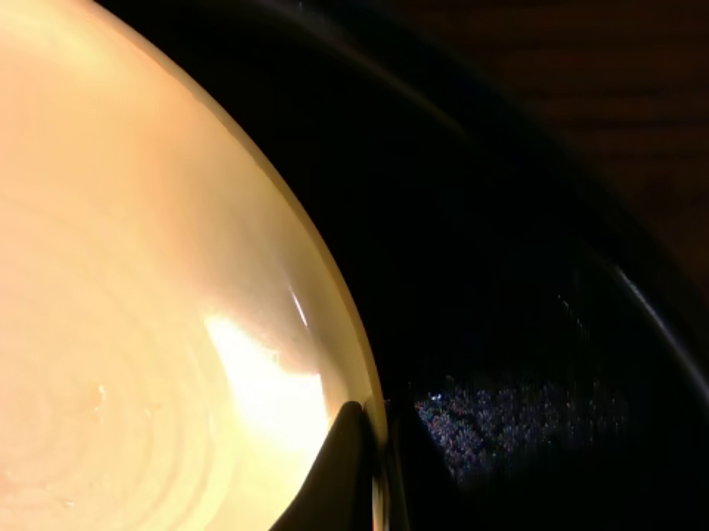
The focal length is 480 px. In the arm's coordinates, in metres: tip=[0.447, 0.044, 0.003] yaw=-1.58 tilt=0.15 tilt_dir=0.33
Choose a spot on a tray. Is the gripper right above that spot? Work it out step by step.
Tray: at (532, 266)
Spot straight below the gripper: (366, 406)
Gap right in the image ≈ 0.033 m
Gap up in the image ≈ 0.033 m
Image right, in the arm's axes = (cos(yaw), sin(yaw)) = (cos(-1.58), sin(-1.58)) = (-0.009, -1.000)
Image up, in the arm's axes = (-sin(yaw), cos(yaw)) = (1.000, -0.009)
Move = gap right · image right + gap up · image up = 0.033 · (-0.009, -1.000) + 0.033 · (1.000, -0.009) = (0.033, -0.033) m
Target = tip + move = (0.447, 0.044) + (0.033, -0.033) = (0.480, 0.011) m
Distance to move = √(0.033² + (-0.033)²) = 0.047 m
Lined up (within 0.02 m)? 0.047 ≥ 0.02, so no
